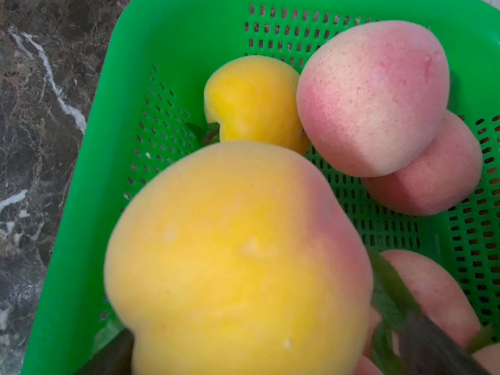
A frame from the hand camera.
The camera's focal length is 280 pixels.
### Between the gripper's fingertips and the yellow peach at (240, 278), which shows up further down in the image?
the gripper's fingertips

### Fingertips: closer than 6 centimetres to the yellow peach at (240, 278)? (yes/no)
yes

